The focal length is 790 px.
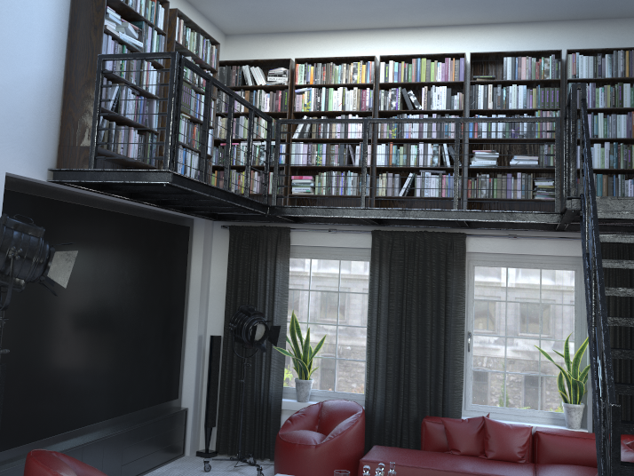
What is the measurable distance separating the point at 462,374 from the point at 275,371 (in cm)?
186

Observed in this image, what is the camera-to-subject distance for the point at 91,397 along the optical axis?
6.46m

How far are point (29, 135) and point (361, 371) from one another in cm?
432

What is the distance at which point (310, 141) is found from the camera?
819 centimetres

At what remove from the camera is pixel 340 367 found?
8257 millimetres

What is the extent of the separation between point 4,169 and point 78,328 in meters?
1.66

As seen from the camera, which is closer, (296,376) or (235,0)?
(235,0)

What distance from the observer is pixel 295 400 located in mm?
8221

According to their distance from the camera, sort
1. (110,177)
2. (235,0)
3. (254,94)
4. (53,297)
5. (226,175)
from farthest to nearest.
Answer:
(254,94) > (235,0) > (226,175) > (53,297) > (110,177)

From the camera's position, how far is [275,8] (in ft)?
25.4

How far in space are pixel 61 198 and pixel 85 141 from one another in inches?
23.3

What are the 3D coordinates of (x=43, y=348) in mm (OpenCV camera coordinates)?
(-2009, 809, 5767)

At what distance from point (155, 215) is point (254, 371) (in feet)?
6.55

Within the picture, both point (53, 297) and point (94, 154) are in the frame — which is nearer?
point (94, 154)

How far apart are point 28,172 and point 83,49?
3.33 ft

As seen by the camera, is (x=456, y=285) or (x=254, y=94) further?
(x=254, y=94)

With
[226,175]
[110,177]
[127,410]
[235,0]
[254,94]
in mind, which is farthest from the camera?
[254,94]

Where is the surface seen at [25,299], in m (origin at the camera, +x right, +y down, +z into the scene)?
(-2.06, 0.44, 5.52)

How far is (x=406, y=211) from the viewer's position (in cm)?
712

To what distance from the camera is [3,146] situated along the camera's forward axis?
16.5 ft

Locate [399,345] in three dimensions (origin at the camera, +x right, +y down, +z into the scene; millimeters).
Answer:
(807, 1058, 7897)

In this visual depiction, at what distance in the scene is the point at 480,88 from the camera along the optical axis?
7687 mm

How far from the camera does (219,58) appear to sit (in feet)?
28.0
